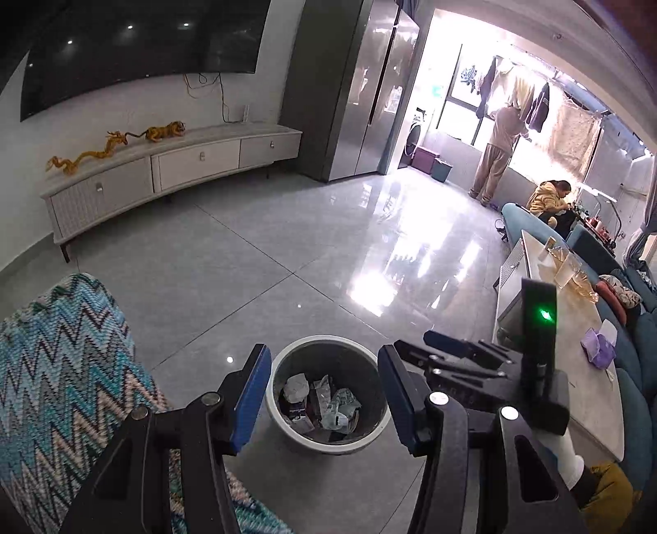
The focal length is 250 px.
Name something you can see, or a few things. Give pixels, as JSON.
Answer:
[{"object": "tabletop", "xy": [575, 349]}]

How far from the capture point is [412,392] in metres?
0.089

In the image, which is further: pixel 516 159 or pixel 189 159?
pixel 516 159

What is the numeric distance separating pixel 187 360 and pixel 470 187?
383.6 centimetres

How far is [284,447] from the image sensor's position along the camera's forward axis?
553 millimetres

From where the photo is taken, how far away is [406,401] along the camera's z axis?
0.085 m

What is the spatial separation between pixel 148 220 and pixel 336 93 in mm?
1467

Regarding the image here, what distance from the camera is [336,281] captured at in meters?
1.062

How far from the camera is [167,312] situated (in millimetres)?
766

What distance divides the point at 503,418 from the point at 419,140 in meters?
3.768

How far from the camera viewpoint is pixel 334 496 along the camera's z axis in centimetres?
47.4

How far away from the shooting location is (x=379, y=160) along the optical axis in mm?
2284

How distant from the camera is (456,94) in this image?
2.484 metres

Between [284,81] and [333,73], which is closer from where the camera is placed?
[333,73]

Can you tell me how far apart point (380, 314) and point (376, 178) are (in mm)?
1779

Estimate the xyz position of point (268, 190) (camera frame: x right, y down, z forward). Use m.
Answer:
(-0.375, -0.646, 1.594)

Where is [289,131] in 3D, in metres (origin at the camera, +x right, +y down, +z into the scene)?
(-0.259, -1.160, 1.627)
